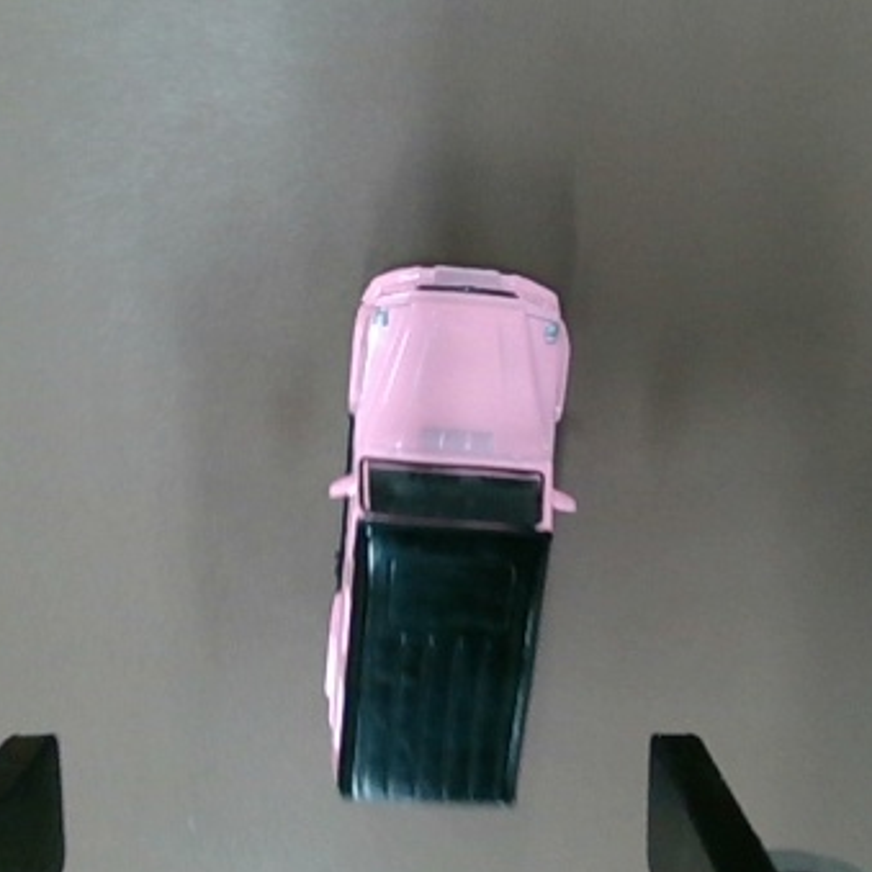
* **fingertips to the whole toy seen at (446,536):** 0.016 m to the right, then 0.023 m up, then 0.055 m forward
